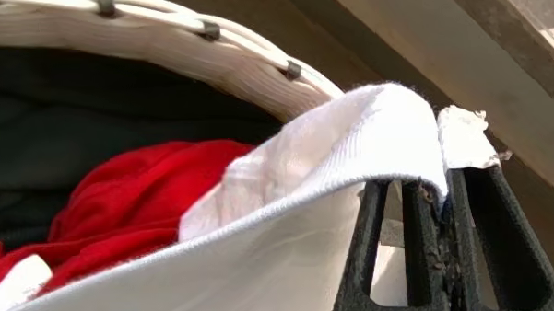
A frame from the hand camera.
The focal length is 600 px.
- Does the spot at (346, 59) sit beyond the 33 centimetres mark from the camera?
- yes
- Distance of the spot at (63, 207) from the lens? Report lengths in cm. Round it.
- Around 24 centimetres.
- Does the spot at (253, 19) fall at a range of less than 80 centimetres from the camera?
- yes
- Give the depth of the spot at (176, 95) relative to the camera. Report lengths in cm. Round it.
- About 27 centimetres from the camera.
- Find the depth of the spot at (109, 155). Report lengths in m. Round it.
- Depth: 0.25 metres.
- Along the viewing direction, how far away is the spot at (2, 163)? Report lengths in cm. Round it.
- Looks like 24 centimetres.
